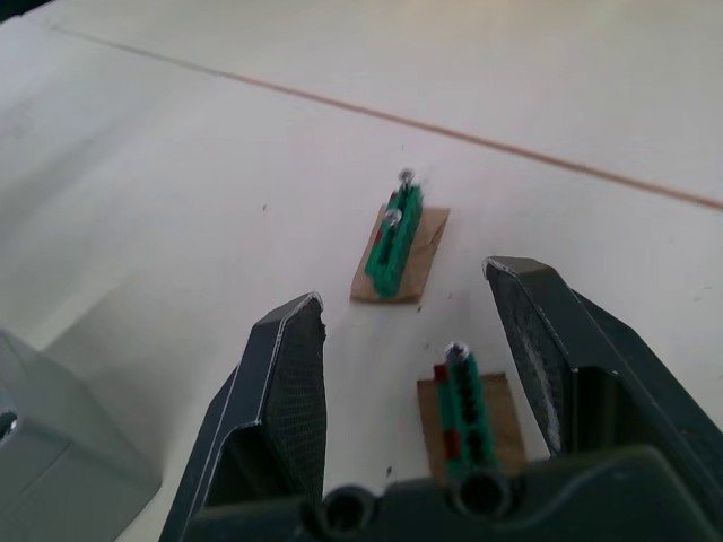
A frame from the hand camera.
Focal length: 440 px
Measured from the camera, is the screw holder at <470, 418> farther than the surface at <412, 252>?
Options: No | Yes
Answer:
No
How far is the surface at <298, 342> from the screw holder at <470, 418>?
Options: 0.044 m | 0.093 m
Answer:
0.044 m
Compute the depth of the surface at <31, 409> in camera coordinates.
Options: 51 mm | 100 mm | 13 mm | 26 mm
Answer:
100 mm
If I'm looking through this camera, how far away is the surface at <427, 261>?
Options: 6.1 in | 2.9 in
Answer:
6.1 in
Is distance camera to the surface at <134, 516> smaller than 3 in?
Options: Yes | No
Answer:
No
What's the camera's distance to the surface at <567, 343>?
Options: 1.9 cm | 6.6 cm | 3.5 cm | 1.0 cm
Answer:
6.6 cm
